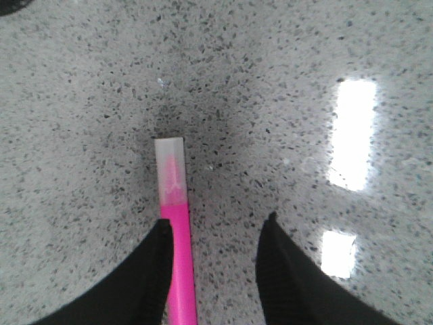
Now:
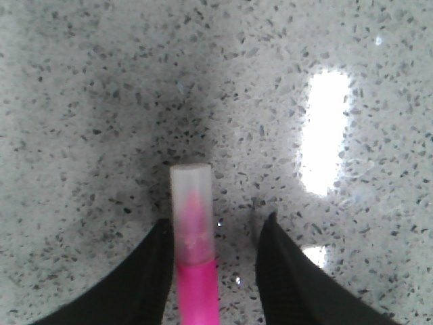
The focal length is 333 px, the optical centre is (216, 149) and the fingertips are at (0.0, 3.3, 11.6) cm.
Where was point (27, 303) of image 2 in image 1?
[59, 239]
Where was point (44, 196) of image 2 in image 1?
[72, 162]
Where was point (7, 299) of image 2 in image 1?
[45, 236]
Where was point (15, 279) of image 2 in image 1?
[52, 221]
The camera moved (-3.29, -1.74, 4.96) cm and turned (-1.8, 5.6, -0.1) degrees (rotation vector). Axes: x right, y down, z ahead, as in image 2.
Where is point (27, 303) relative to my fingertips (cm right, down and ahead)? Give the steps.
Same point in image 1: (59, 239)
Lens distortion: small
Without the rotation = (59, 239) rotated by (1.8, -5.6, 0.1) degrees = (19, 232)
Disparity in y = 232 − 303 = -71 px
Pixels from centre = 232 − 149 = 83 px
Depth = (focal length × move down − pixels from centre × move ahead) / disparity = (333 × (-1.74) − 83 × 4.96) / (-71) = (-579.42 − 411.68) / (-71) = -991.1 / (-71) = 14.0 cm
Right of the camera = (x − centre x) × depth / focal length = (27 − 216) × 14.0 / 333 = -7.9 cm
Down from the camera = (y − centre y) × depth / focal length = (303 − 149) × 14.0 / 333 = 6.5 cm
Offset = (right, down, depth) − fingertips = (-7.9, 6.5, 14.0) − (0.0, 3.3, 11.6) = (-7.9, 3.2, 2.4) cm
If I closed now, would that point be between the fingertips? no
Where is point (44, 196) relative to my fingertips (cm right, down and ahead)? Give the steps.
Same point in image 1: (72, 162)
Lens distortion: small
Without the rotation = (72, 162) rotated by (1.8, -5.6, 0.1) degrees = (32, 152)
Disparity in y = 152 − 196 = -44 px
Pixels from centre = 152 − 149 = 3 px
Depth = (focal length × move down − pixels from centre × move ahead) / disparity = (333 × (-1.74) − 3 × 4.96) / (-44) = (-579.42 − 14.88) / (-44) = -594.3 / (-44) = 13.5 cm
Right of the camera = (x − centre x) × depth / focal length = (44 − 216) × 13.5 / 333 = -7.0 cm
Down from the camera = (y − centre y) × depth / focal length = (196 − 149) × 13.5 / 333 = 1.9 cm
Offset = (right, down, depth) − fingertips = (-7.0, 1.9, 13.5) − (0.0, 3.3, 11.6) = (-7.0, -1.4, 1.9) cm
If I closed now, would that point be between the fingertips? no
